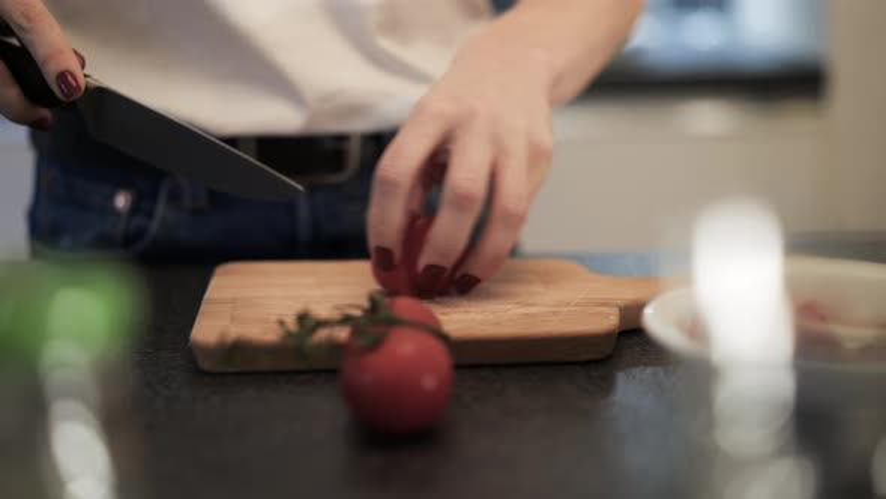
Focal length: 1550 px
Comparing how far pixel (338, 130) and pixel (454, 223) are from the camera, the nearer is pixel (454, 223).
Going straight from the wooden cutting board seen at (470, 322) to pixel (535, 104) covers 15.0 cm.
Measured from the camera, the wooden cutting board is 83.9 cm away.
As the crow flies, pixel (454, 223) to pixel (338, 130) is 20.3 cm.
